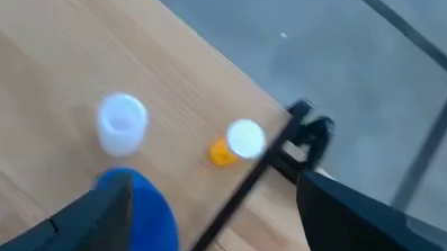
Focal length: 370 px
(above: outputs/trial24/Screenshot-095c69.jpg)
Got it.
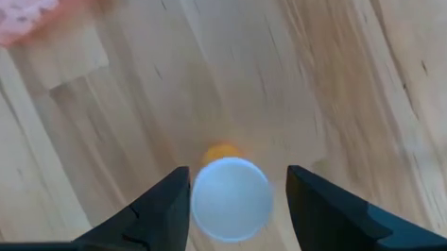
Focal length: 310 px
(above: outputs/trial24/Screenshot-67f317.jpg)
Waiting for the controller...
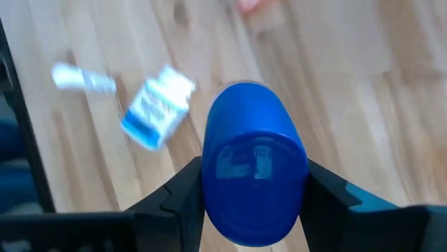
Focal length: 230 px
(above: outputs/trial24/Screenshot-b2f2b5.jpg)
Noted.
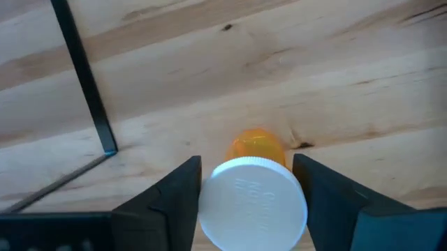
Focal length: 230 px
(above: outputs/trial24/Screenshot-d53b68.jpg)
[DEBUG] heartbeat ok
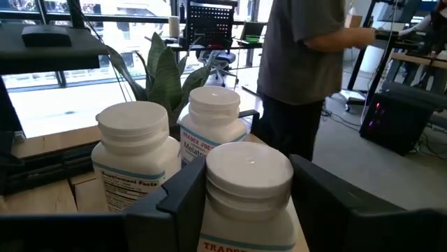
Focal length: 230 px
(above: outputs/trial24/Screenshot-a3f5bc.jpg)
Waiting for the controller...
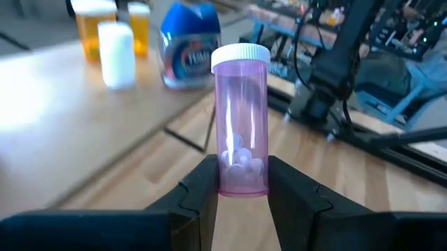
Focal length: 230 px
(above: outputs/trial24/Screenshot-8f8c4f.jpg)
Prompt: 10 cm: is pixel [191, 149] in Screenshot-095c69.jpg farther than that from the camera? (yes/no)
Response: yes

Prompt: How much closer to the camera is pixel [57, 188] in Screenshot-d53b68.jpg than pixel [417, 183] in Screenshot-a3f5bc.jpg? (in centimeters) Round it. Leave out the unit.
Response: 159

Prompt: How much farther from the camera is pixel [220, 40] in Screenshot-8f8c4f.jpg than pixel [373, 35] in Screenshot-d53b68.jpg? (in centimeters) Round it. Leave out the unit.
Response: 13

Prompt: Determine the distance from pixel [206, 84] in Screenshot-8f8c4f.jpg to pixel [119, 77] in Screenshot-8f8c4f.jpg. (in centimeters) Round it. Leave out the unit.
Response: 10

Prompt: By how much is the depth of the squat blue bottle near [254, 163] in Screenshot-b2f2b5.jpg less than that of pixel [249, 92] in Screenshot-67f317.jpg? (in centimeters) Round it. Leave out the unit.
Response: 8

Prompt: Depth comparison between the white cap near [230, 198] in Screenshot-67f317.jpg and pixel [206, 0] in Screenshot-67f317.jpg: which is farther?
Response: pixel [206, 0] in Screenshot-67f317.jpg

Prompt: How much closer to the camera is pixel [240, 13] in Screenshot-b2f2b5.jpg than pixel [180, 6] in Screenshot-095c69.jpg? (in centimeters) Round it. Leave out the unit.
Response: 117

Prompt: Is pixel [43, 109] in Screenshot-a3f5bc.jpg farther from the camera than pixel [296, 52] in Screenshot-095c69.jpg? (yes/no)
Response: yes

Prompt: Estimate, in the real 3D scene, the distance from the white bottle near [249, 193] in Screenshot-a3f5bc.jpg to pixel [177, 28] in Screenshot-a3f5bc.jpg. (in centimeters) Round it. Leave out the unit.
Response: 285

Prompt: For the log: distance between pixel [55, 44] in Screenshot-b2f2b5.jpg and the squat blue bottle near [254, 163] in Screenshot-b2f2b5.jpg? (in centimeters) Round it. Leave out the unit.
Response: 35

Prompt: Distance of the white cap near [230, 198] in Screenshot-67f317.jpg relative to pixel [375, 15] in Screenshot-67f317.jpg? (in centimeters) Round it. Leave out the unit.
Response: 12

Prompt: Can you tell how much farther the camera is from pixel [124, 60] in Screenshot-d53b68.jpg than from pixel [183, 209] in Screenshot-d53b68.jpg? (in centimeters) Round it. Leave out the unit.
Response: 8

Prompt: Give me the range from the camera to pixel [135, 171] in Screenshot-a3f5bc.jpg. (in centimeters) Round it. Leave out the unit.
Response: 13

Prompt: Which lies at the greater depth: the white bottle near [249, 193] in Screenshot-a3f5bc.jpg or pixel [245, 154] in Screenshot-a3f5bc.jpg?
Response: pixel [245, 154] in Screenshot-a3f5bc.jpg

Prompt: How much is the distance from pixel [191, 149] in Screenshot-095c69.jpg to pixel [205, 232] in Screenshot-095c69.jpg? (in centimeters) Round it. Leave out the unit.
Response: 7

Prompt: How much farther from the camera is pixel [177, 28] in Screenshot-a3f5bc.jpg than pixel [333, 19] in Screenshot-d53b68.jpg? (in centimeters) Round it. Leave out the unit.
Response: 248

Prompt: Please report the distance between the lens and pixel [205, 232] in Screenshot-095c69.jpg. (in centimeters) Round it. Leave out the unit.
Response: 28

